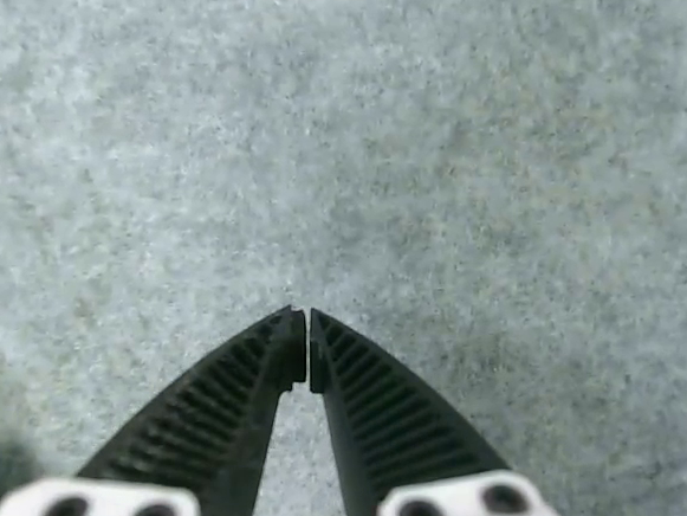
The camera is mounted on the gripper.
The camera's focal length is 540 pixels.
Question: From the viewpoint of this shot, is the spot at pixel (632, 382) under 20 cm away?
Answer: Yes.

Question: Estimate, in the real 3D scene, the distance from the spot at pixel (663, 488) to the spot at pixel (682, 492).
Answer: 0.5 cm.

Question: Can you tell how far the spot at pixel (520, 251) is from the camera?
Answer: 14.2 cm.

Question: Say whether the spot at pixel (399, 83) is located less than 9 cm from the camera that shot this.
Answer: No.

